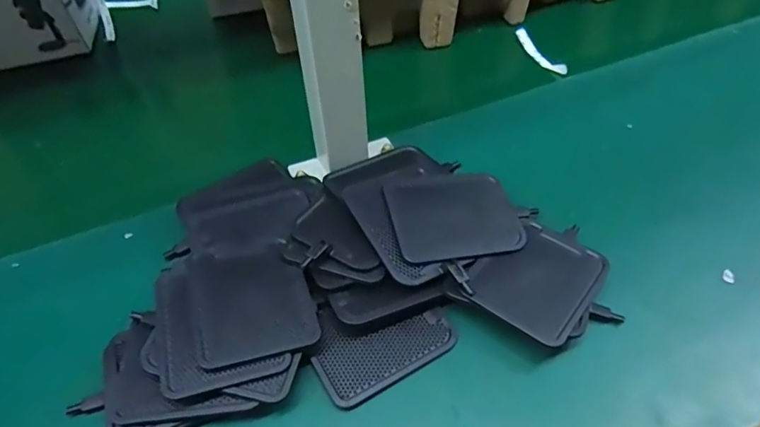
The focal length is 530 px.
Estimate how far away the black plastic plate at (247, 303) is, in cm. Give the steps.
Opposite edges: (193, 306), (315, 306)
Actual span ≈ 8.5 cm
Span in the image = 315 − 193 = 122 px
Distance = focal length × actual span ÷ span in the image = 530 × 8.5 ÷ 122 = 36.9 cm
